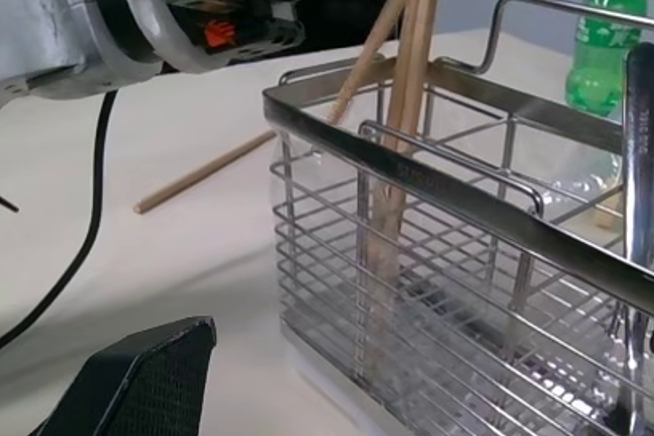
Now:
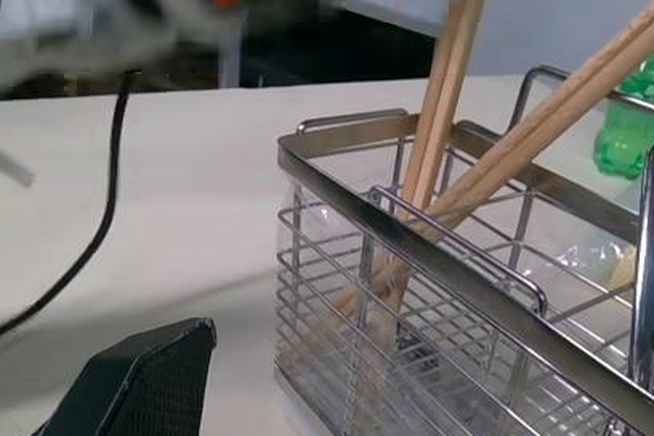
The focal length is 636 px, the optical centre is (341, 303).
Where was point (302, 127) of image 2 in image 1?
[284, 79]
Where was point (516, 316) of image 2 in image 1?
[515, 222]
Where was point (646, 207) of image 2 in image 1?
[627, 112]
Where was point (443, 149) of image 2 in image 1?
[422, 88]
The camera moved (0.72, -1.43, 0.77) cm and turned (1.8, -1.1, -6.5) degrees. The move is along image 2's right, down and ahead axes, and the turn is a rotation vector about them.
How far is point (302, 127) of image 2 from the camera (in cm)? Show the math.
Same point in image 1: (284, 79)
Lens distortion: small
With the camera's turn undone = (284, 79) rotated by (-1.8, 1.1, 6.5) degrees = (321, 97)
Disparity in y = 97 − 127 = -30 px
Pixels from centre = 97 − 303 = -206 px
Depth = (focal length × move down − pixels from centre × move ahead) / disparity = (636 × (-1.43) − (-206) × 0.77) / (-30) = (-909.48 − (-158.62)) / (-30) = -750.86 / (-30) = 25.0 cm
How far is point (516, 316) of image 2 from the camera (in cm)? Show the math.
Same point in image 1: (515, 222)
Lens distortion: small
With the camera's turn undone = (515, 222) rotated by (-1.8, 1.1, 6.5) degrees = (535, 263)
Disparity in y = 263 − 316 = -53 px
Pixels from centre = 263 − 303 = -40 px
Depth = (focal length × move down − pixels from centre × move ahead) / disparity = (636 × (-1.43) − (-40) × 0.77) / (-53) = (-909.48 − (-30.8)) / (-53) = -878.68 / (-53) = 16.6 cm
